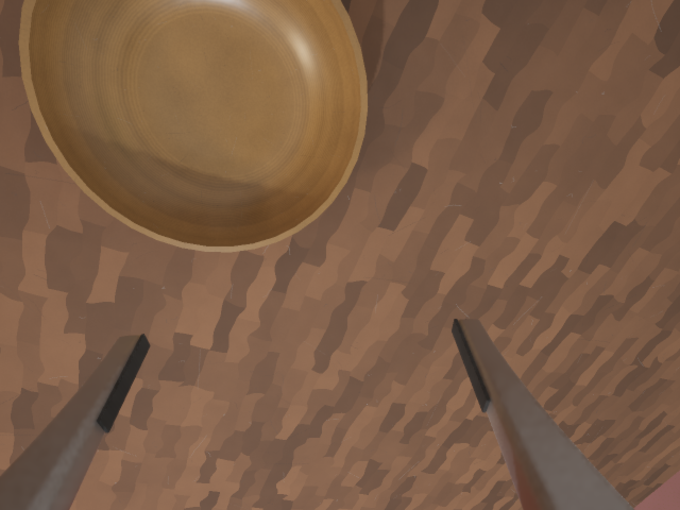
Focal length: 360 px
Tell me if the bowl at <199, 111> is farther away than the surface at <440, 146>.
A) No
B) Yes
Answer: A
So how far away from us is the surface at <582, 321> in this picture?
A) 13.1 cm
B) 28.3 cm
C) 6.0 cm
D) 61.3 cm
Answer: B
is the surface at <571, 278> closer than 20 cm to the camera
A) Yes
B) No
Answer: B
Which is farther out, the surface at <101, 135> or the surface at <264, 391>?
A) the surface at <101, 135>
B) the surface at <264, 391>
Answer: B
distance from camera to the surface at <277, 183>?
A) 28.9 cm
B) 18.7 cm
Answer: B
